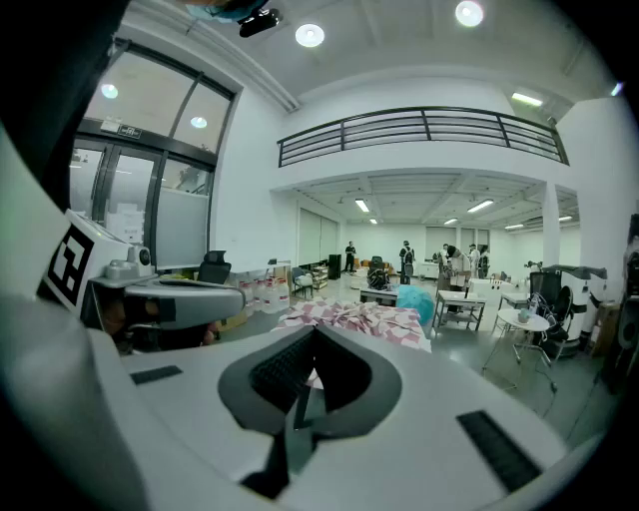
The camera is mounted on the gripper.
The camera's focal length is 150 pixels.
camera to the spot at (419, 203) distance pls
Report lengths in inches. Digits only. 156.6
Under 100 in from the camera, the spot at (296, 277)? no
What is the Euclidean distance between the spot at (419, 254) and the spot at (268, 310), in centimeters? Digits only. 610.7
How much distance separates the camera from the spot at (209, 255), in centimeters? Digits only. 160.6
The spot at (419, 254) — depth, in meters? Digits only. 5.613
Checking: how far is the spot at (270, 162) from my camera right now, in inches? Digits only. 121.8
